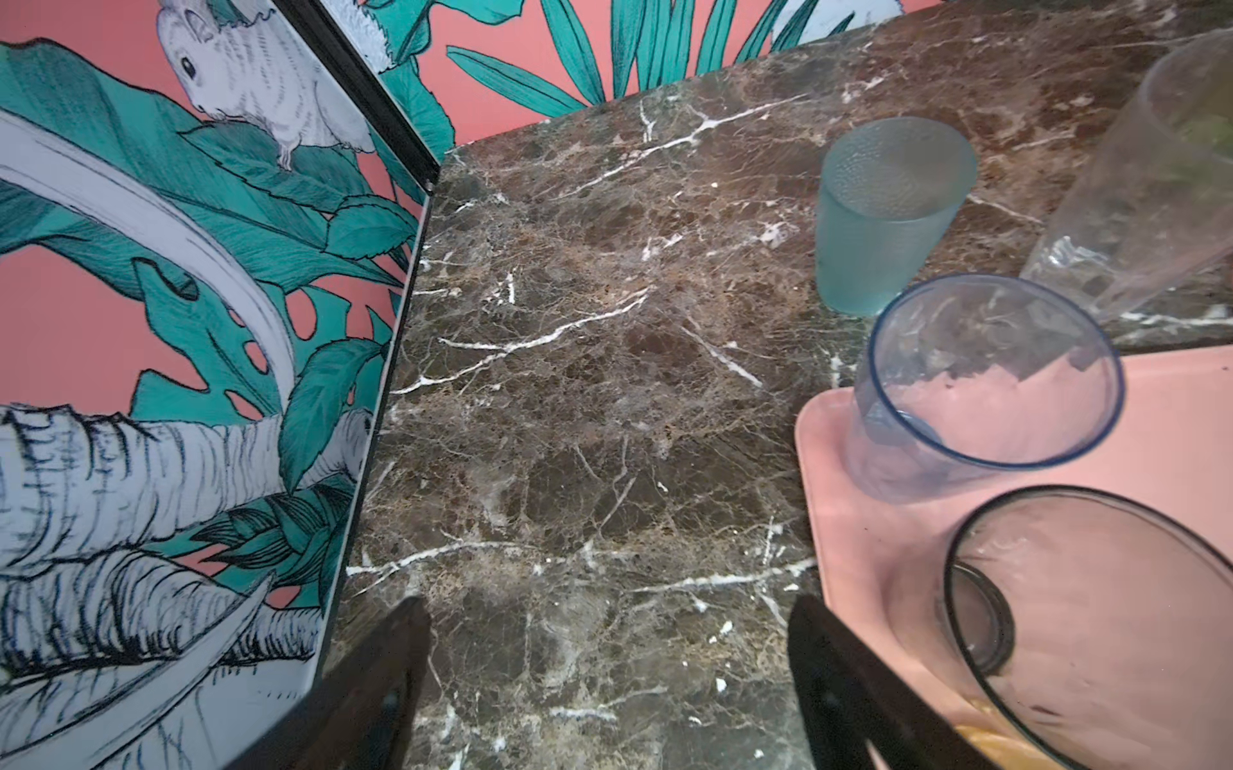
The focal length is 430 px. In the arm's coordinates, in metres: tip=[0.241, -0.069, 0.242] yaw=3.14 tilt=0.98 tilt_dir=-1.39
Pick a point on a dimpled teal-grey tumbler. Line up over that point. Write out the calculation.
Dimpled teal-grey tumbler: pixel (896, 167)
Where the gripper would land: (691, 618)
Error right in the picture ≈ 0.157 m
Error up in the picture ≈ 0.223 m
Picture right, in the arm's axes = (cos(yaw), sin(yaw)) = (cos(3.14), sin(3.14)) = (-1.000, 0.002)
Picture up, in the arm's axes = (-sin(yaw), cos(yaw)) = (-0.002, -1.000)
Move = error right * picture right + error up * picture up = 0.157 * (-1.000, 0.002) + 0.223 * (-0.002, -1.000) = (-0.157, -0.223) m
Goal = tip + move = (0.241, -0.069) + (-0.157, -0.223) = (0.084, -0.292) m
Length of the move = sqrt((-0.157)^2 + (-0.223)^2) = 0.273 m
Lined up already (within 0.02 m)? 0.273 >= 0.02, so no
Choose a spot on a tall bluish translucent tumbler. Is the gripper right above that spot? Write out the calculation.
Tall bluish translucent tumbler: pixel (991, 383)
Where the gripper would land: (691, 618)
Error right in the picture ≈ 0.169 m
Error up in the picture ≈ 0.096 m
Picture right, in the arm's axes = (cos(yaw), sin(yaw)) = (cos(3.14), sin(3.14)) = (-1.000, 0.002)
Picture up, in the arm's axes = (-sin(yaw), cos(yaw)) = (-0.002, -1.000)
Move = error right * picture right + error up * picture up = 0.169 * (-1.000, 0.002) + 0.096 * (-0.002, -1.000) = (-0.169, -0.096) m
Goal = tip + move = (0.241, -0.069) + (-0.169, -0.096) = (0.072, -0.165) m
Length of the move = sqrt((-0.169)^2 + (-0.096)^2) = 0.194 m
Lined up (within 0.02 m)? 0.194 >= 0.02, so no
